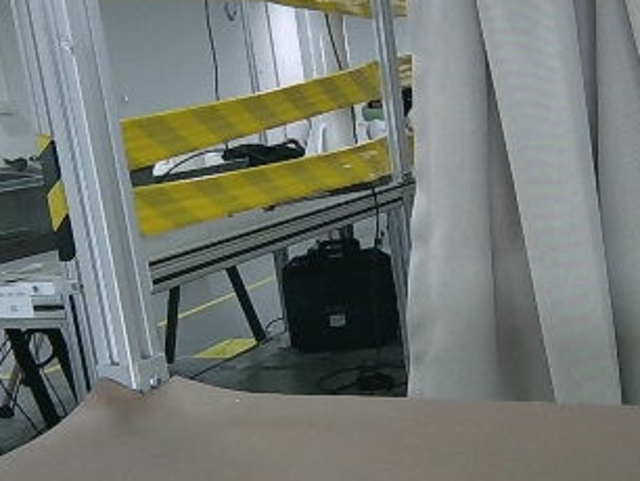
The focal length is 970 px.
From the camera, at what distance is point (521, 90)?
99.8cm

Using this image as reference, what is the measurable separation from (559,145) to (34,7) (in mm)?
566

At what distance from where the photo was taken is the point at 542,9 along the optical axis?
988 mm

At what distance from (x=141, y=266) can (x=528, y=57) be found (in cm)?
52.7

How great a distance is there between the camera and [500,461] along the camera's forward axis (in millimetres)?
443

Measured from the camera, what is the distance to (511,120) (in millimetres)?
1007

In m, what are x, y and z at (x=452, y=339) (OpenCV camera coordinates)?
(0.148, 0.111, 1.074)

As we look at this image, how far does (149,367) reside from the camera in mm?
625

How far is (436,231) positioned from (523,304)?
0.414 ft

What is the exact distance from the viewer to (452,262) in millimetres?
1069

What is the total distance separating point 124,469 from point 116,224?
17.1 cm

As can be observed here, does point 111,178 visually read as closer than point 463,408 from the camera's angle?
No

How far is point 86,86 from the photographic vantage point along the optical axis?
601mm

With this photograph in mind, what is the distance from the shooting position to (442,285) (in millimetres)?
1077

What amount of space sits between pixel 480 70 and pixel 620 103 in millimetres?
154

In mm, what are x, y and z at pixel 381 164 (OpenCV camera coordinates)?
(152, -186, 2397)

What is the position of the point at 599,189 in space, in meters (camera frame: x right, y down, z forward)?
(0.290, -0.053, 1.004)

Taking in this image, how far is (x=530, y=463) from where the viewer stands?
43.6cm

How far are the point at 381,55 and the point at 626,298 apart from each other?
1540mm
